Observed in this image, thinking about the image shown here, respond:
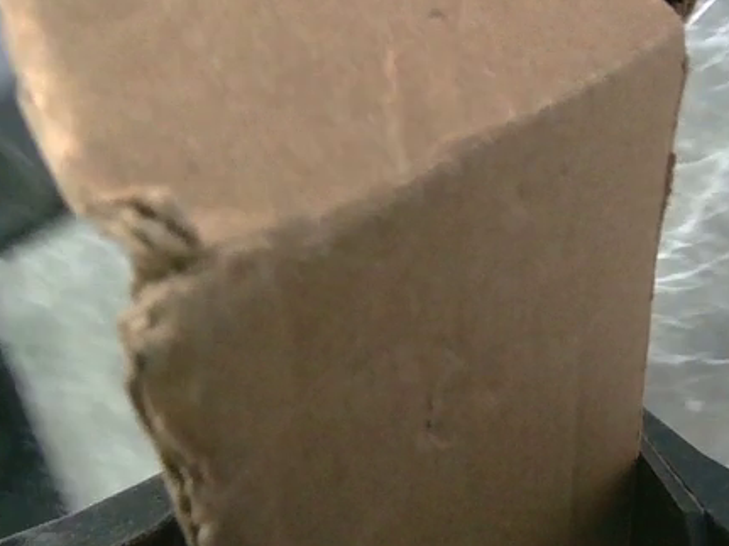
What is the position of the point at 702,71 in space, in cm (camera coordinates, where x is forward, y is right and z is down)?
(39.5, 19.1, -11.5)

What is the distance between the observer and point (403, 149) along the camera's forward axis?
0.206ft

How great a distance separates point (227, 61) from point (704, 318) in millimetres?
340

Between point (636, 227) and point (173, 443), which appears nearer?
point (173, 443)

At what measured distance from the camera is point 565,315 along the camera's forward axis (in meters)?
0.079

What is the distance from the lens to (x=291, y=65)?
0.215ft

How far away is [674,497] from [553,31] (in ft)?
0.179

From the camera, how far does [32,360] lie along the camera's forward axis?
610 millimetres

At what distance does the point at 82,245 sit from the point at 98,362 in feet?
0.352

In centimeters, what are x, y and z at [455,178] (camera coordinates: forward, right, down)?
(6.4, 0.8, -0.8)

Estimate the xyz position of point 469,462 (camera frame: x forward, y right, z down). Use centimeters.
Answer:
(7.7, 1.1, 2.0)

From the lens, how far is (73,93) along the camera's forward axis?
6.1cm

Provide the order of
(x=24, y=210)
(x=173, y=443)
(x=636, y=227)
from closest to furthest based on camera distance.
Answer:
(x=173, y=443) < (x=636, y=227) < (x=24, y=210)

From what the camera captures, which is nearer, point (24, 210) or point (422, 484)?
point (422, 484)

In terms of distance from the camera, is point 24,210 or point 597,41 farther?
point 24,210

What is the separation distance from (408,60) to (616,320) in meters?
0.040

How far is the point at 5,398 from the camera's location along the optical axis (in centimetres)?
60.6

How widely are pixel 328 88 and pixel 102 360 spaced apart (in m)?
0.543

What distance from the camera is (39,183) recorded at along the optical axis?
0.354m

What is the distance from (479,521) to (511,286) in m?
0.028

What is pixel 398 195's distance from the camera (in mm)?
61

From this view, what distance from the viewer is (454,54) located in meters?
0.069

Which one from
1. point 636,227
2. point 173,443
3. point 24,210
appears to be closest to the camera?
point 173,443
